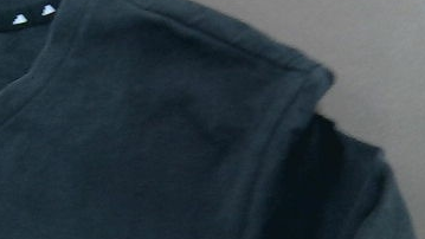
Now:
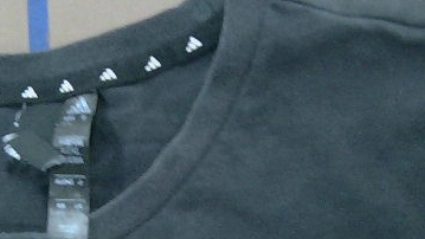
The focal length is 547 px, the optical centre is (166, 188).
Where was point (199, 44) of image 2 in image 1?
[52, 11]
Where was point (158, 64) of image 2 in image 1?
[22, 21]
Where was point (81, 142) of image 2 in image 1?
out of view
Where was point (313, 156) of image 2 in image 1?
[106, 109]
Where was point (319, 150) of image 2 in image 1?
[111, 106]
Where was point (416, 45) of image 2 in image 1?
[191, 40]
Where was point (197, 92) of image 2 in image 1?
[44, 47]
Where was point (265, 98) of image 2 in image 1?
[85, 60]
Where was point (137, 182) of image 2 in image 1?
out of view
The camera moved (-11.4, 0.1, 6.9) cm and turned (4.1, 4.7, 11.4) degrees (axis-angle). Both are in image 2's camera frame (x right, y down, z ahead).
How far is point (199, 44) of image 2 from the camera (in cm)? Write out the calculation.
Same point in image 1: (52, 11)
Lens distortion: small
Corrected for the turn = (52, 11) rotated by (-4.1, -4.7, -11.4) degrees = (-22, 80)
Shift in x = -22 − 199 = -221 px
Pixels from centre = -22 − 166 = -188 px
Depth = (focal length × move right − pixels from centre × move ahead) / shift = (547 × (-11.4) − (-188) × 6.9) / (-221) = (-6235.8 − (-1297.2)) / (-221) = -4938.6 / (-221) = 22.3 cm
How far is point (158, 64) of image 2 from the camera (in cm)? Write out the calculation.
Same point in image 1: (22, 21)
Lens distortion: small
Corrected for the turn = (22, 21) rotated by (-4.1, -4.7, -11.4) degrees = (-51, 95)
Shift in x = -51 − 158 = -209 px
Pixels from centre = -51 − 166 = -217 px
Depth = (focal length × move right − pixels from centre × move ahead) / shift = (547 × (-11.4) − (-217) × 6.9) / (-209) = (-6235.8 − (-1497.3)) / (-209) = -4738.5 / (-209) = 22.7 cm
